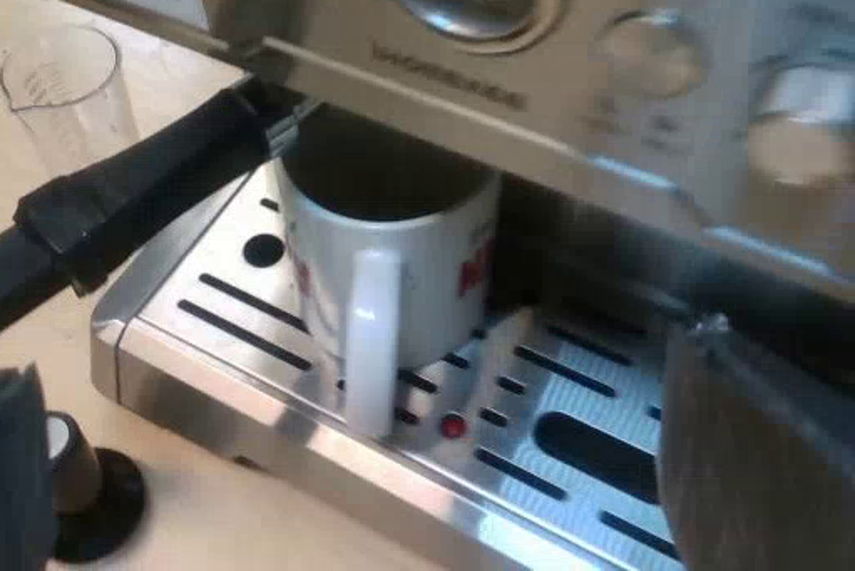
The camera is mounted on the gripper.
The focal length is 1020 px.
1. Suppose the lens is sharp at the distance of the white mug. Is the round button at <656, 59> blurry from being in front of the focus or behind the focus?
In front of the focus
2. Which wording, closer to or farther from, turns 'the round button at <656, 59> is ___ the lens than the white mug' into a correct statement?
Closer to
3. Suppose the white mug gets carried past the round button at <656, 59> to its far side. Would it go left or right across the image?
Right
4. Suppose this picture is shown in an ordinary, unmirrored preview. Does the white mug appear on the left or right side of the round button at <656, 59>?
Left
5. If this image were a map with north pointing down, which of the white mug or the round button at <656, 59> would lie further north?
The white mug
6. Cropping away the upper part of the picture bit by bit, which of the white mug or the round button at <656, 59> is the last to remain?
The white mug
